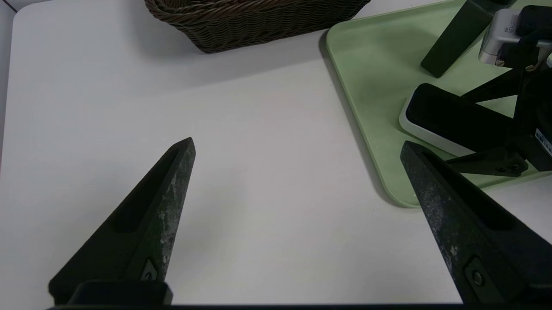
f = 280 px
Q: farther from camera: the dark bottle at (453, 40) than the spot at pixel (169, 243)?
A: Yes.
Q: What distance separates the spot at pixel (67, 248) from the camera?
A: 30 centimetres.
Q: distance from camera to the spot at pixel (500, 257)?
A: 7 centimetres.
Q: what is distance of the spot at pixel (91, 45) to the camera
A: 39 centimetres.
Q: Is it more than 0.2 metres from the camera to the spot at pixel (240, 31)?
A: Yes.
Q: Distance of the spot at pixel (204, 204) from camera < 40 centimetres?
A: Yes.
